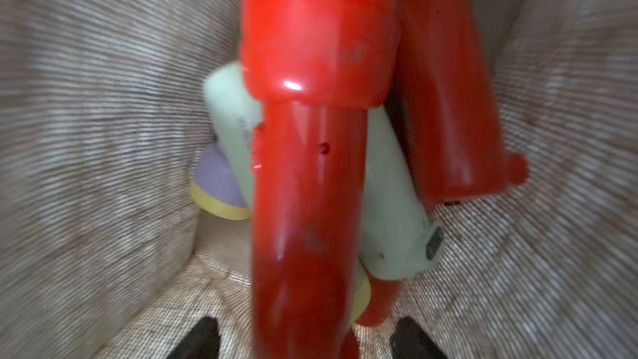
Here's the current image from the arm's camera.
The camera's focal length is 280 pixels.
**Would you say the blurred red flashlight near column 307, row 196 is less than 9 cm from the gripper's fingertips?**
yes

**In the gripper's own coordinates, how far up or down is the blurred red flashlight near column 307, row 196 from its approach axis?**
4.5 cm up

